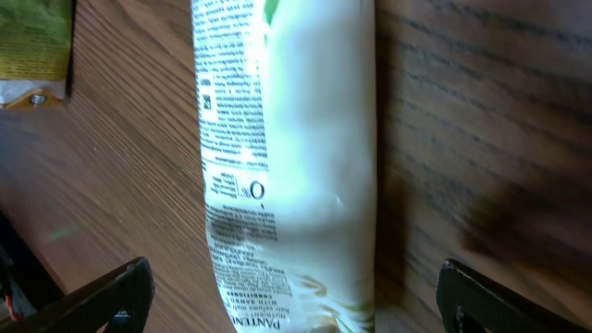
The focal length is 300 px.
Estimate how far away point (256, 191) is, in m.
0.09
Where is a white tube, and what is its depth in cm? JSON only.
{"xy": [284, 50], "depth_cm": 7.8}
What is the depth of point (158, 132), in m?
0.18
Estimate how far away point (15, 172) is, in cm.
34.1
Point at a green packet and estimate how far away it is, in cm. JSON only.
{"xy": [35, 19], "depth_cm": 17.9}
